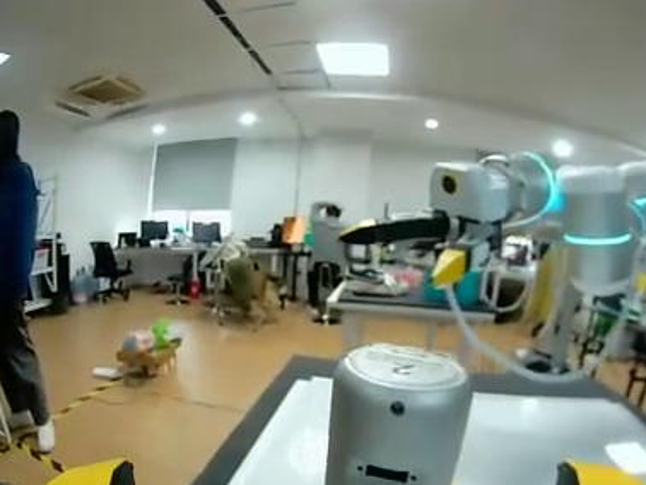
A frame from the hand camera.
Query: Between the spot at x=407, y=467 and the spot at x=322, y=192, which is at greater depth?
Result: spot at x=322, y=192
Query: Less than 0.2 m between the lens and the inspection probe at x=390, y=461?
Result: Yes
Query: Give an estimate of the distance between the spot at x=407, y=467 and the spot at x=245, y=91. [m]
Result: 4.32
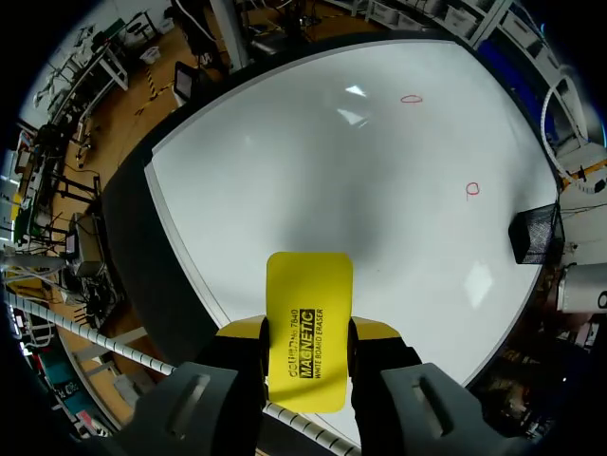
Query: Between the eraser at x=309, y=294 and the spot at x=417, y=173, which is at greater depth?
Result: spot at x=417, y=173
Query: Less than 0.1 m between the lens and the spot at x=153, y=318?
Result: No
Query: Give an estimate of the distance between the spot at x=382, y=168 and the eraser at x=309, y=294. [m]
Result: 0.17
